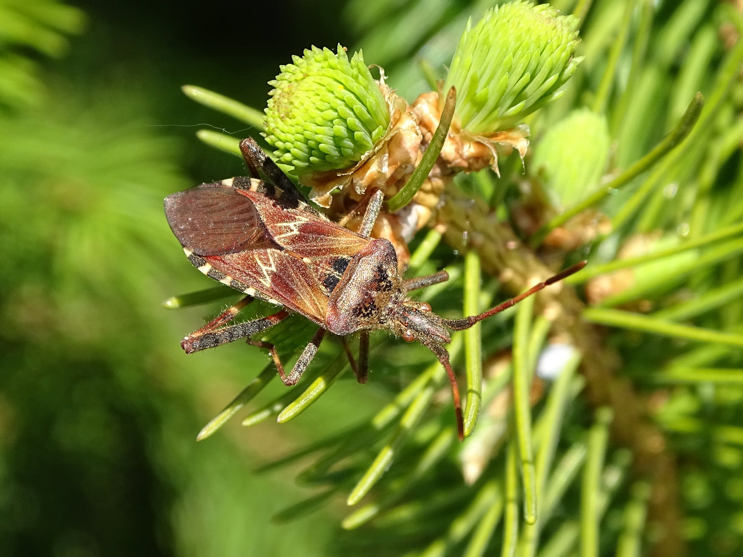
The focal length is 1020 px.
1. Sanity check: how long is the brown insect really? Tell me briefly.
Approximately 0.02 m.
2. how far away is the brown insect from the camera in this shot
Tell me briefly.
Maybe 0.07 m.
